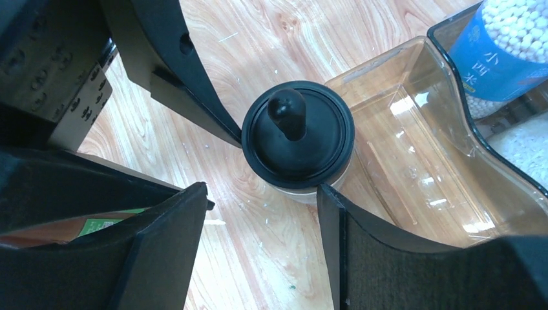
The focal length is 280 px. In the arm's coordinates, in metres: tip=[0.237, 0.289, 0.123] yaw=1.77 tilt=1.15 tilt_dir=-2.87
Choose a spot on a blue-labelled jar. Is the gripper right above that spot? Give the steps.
Blue-labelled jar: at (504, 51)
Where the gripper would land: (285, 206)
Gap right in the picture ≈ 0.135 m
Gap up in the picture ≈ 0.075 m
Picture right, in the arm's axes = (cos(yaw), sin(yaw)) = (cos(1.77), sin(1.77)) = (-0.198, 0.980)
Picture up, in the arm's axes = (-sin(yaw), cos(yaw)) = (-0.980, -0.198)
Move = gap right × picture right + gap up × picture up = 0.135 × (-0.198, 0.980) + 0.075 × (-0.980, -0.198) = (-0.100, 0.117) m
New position = tip + move = (0.237, 0.289) + (-0.100, 0.117) = (0.137, 0.406) m
Distance to move = √((-0.100)² + 0.117²) = 0.154 m
Lined up (within 0.02 m)? 0.154 ≥ 0.02, so no
